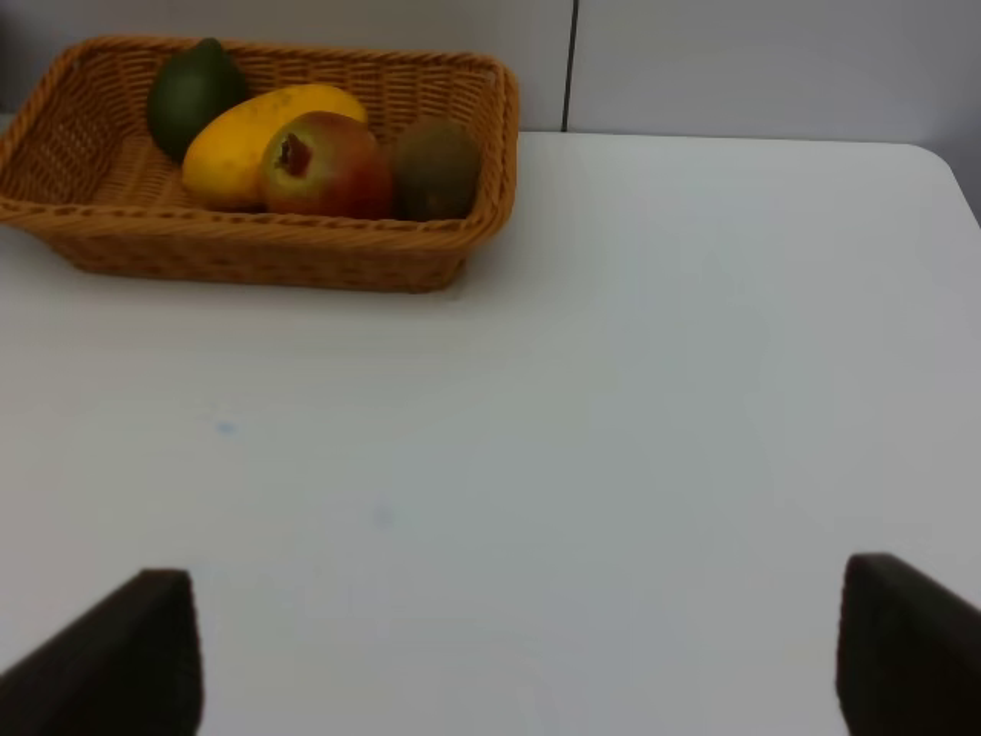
- How much reach is still needed along the approach axis to get level with the tan basket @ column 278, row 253 (centimeters)?
- 41.0 cm
- Before grasping the tan basket, does the gripper need to go left?
- yes
